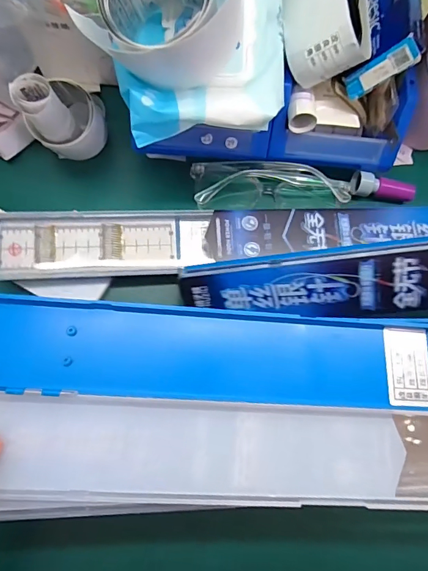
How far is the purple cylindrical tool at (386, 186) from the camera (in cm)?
39.2
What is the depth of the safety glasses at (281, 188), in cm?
37.7
